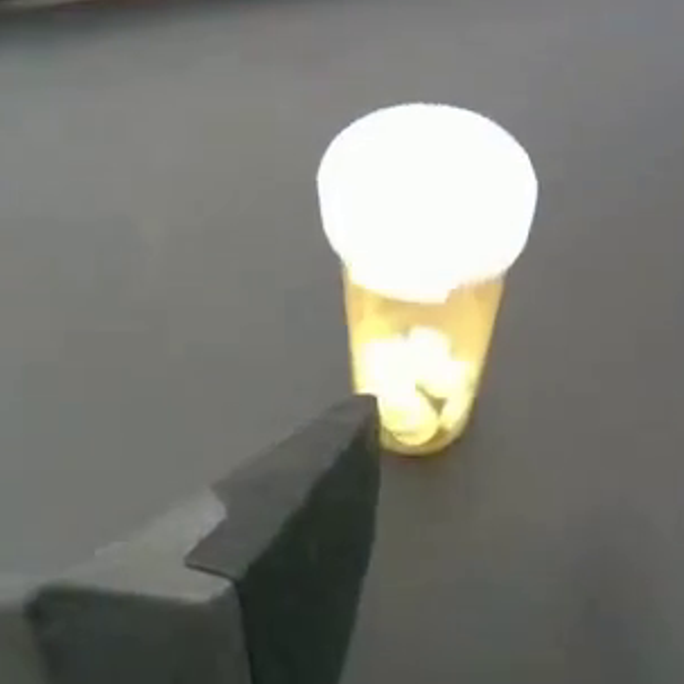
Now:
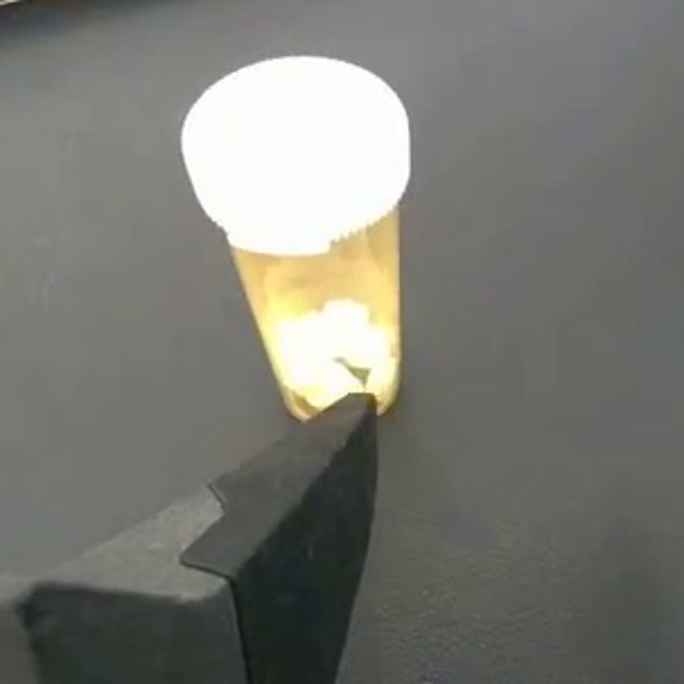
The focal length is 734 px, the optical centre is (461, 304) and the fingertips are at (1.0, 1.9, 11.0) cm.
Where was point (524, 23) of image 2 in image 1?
[633, 57]
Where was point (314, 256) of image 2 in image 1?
[432, 303]
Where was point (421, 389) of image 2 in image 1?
[487, 417]
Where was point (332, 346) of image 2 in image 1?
[422, 379]
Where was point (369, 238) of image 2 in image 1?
[477, 285]
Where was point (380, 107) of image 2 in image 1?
[512, 173]
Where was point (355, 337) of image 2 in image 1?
[445, 372]
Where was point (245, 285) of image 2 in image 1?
[351, 314]
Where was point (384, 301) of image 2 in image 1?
[474, 338]
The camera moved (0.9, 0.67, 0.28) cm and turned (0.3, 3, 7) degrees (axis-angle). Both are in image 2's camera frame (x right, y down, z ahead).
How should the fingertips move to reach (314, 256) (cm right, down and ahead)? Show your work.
Same point in image 1: (432, 303)
Lens distortion: small
With the camera's turn undone = (432, 303) rotated by (-0.3, -3, -7) degrees = (394, 313)
Parallax in x = 394 − 314 = 80 px
Pixels from centre = 394 − 461 = -67 px
Depth = (focal length × move right − pixels from centre × move ahead) ÷ parallax = (734 × 0.9 − (-67) × 0.28) ÷ 80 = (660.6 − (-18.76)) ÷ 80 = 679.36 ÷ 80 = 8.5 cm
Right of the camera = (x − centre x) × depth ÷ focal length = (314 − 461) × 8.5 ÷ 734 = -1.7 cm
Down from the camera = (y − centre y) × depth ÷ focal length = (256 − 304) × 8.5 ÷ 734 = -0.6 cm
Offset = (right, down, depth) − fingertips = (-1.7, -0.6, 8.5) − (1.0, 1.9, 11.0) = (-2.7, -2.5, -2.5) cm
Would the fingertips close on that exact spot? no
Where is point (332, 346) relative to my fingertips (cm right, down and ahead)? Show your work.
Same point in image 1: (422, 379)
Lens distortion: small
With the camera's turn undone = (422, 379) rotated by (-0.3, -3, -7) degrees = (393, 390)
Parallax in x = 393 − 332 = 61 px
Pixels from centre = 393 − 461 = -68 px
Depth = (focal length × move right − pixels from centre × move ahead) ÷ parallax = (734 × 0.9 − (-68) × 0.28) ÷ 61 = (660.6 − (-19.04)) ÷ 61 = 679.64 ÷ 61 = 11.1 cm
Right of the camera = (x − centre x) × depth ÷ focal length = (332 − 461) × 11.1 ÷ 734 = -2.0 cm
Down from the camera = (y − centre y) × depth ÷ focal length = (346 − 304) × 11.1 ÷ 734 = 0.6 cm
Offset = (right, down, depth) − fingertips = (-2.0, 0.6, 11.1) − (1.0, 1.9, 11.0) = (-3.0, -1.3, 0.1) cm
Would the fingertips close on that exact spot? maybe
